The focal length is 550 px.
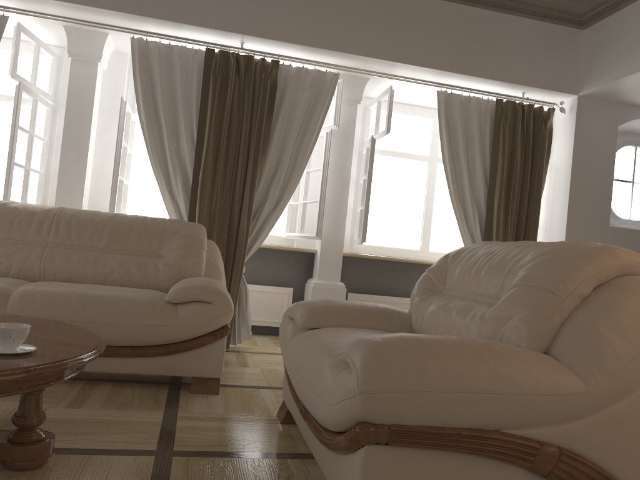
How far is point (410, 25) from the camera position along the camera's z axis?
4316 millimetres

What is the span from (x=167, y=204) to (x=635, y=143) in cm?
414

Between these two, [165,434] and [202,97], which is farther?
[202,97]

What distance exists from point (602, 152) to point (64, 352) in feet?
14.7

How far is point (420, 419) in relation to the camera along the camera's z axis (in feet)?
4.61

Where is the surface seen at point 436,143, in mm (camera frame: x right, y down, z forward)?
(1145, -949, 5446)

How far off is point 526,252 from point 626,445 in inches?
26.6

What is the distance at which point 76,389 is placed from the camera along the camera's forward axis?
105 inches

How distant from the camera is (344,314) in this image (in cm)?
237

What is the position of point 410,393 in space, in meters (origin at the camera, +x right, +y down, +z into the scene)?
(0.23, 0.39, 1.39)

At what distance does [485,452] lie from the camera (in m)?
1.43

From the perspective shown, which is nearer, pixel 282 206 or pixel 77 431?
pixel 77 431

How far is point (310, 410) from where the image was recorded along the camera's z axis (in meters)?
1.81

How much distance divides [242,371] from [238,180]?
1453 mm

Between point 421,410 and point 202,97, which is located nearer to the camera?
point 421,410

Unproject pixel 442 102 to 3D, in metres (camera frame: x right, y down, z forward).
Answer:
(1.01, -1.13, 4.55)

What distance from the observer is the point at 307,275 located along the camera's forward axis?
16.6ft

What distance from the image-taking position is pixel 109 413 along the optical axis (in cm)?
236

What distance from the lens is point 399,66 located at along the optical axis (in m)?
4.37

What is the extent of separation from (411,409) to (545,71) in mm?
4009

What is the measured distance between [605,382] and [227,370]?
7.69ft

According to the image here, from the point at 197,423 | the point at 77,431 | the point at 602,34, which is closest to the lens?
the point at 77,431

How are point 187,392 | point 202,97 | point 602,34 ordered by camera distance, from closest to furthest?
point 187,392
point 202,97
point 602,34
